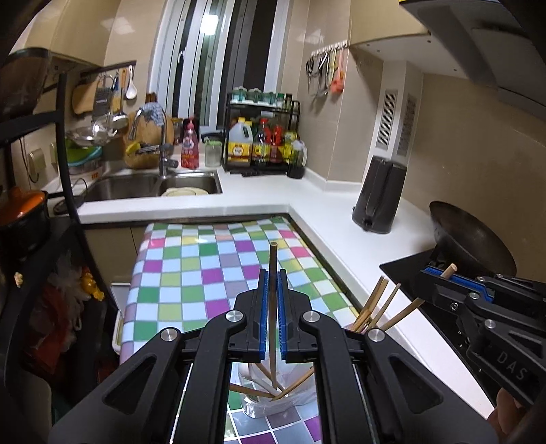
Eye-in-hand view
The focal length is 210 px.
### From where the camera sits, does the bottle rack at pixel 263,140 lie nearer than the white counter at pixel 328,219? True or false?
False.

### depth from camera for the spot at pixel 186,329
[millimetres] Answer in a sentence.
The spot at pixel 186,329 sits 336 mm from the camera.

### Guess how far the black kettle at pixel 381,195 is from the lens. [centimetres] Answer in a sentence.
From the lens, the black kettle at pixel 381,195 is about 60.0 cm away.

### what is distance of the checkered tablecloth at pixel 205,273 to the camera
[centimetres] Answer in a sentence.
The checkered tablecloth at pixel 205,273 lies at roughly 47.5 cm from the camera.

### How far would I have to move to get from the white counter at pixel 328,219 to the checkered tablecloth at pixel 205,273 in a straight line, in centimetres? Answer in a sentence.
The checkered tablecloth at pixel 205,273 lies at a distance from the white counter at pixel 328,219 of about 44.6 cm.

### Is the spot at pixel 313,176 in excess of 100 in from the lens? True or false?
False.

